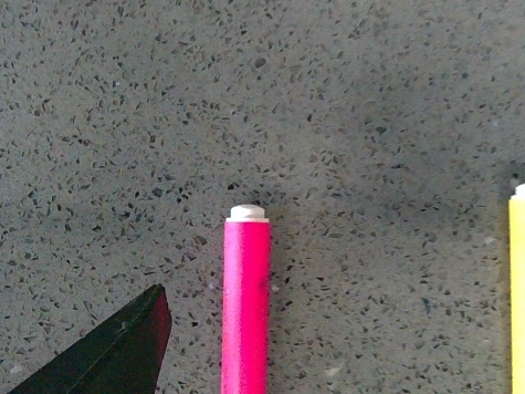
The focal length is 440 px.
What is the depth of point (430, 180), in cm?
15.7
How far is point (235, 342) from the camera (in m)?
0.141
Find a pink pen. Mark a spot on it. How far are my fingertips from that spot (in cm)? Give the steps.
Where the fingertips would meet: pixel (342, 300), depth ≈ 10.0 cm
Pink pen: pixel (247, 229), depth ≈ 14.3 cm
Forward = object depth - fingertip depth = 14.3 - 10.0 = 4.3 cm
Right of the fingertips ≈ -2.8 cm
Down from the fingertips ≈ -1.3 cm
Total distance = sqrt(forward^2 + right^2 + down^2) = sqrt(4.3^2 + (-2.8)^2 + (-1.3)^2) = 5.3 cm
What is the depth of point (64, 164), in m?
0.156
